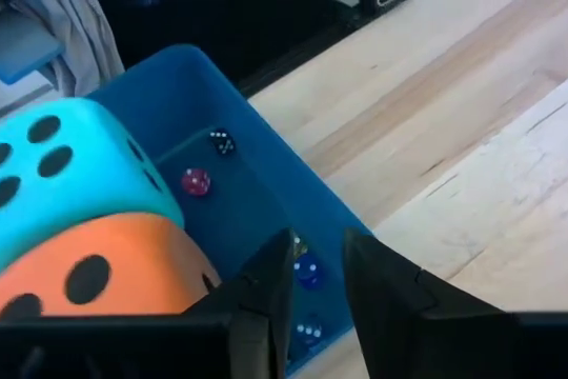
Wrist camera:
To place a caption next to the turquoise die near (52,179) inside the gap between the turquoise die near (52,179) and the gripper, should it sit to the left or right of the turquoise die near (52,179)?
right
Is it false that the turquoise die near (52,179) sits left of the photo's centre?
no
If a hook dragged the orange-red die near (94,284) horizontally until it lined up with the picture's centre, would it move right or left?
right
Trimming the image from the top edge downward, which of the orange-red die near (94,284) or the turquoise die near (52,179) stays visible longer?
the orange-red die
